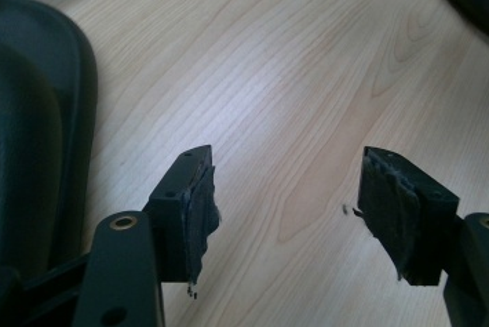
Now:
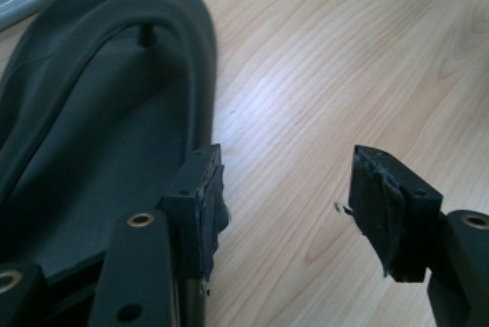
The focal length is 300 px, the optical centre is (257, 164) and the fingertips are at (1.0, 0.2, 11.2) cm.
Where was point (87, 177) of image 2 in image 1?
out of view
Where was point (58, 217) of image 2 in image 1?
out of view
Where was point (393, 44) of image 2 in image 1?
[320, 61]
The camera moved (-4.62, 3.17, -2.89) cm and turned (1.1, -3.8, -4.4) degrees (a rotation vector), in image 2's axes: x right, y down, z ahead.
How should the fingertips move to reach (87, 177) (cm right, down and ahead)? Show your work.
Same point in image 1: out of view, so can't triangulate
Depth ≈ 16.2 cm
Right of the camera = (x − centre x) × depth ÷ focal length = (87 − 257) × 16.2 ÷ 300 = -9.2 cm
Down from the camera = (y − centre y) × depth ÷ focal length = (177 − 164) × 16.2 ÷ 300 = 0.7 cm
From the fingertips = (right, down, depth) − fingertips = (-9.2, 0.7, 16.2) − (1.0, 0.2, 11.2) = (-10.2, 0.5, 5.0) cm
Would the fingertips close on that exact spot? no
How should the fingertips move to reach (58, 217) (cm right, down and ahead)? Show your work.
Same point in image 1: out of view, so can't triangulate
Depth ≈ 14.8 cm
Right of the camera = (x − centre x) × depth ÷ focal length = (58 − 257) × 14.8 ÷ 300 = -9.8 cm
Down from the camera = (y − centre y) × depth ÷ focal length = (217 − 164) × 14.8 ÷ 300 = 2.6 cm
From the fingertips = (right, down, depth) − fingertips = (-9.8, 2.6, 14.8) − (1.0, 0.2, 11.2) = (-10.8, 2.4, 3.6) cm
Would the fingertips close on that exact spot? no
